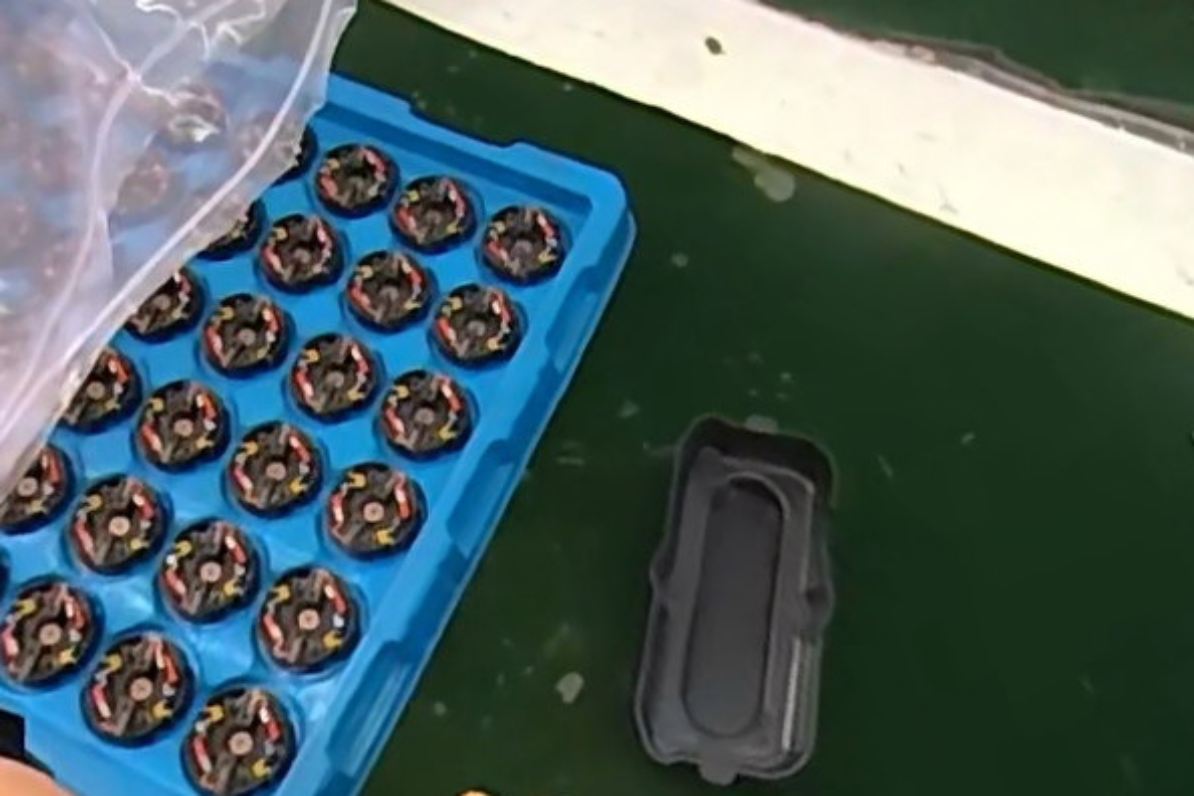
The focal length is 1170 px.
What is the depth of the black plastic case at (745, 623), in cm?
37.6
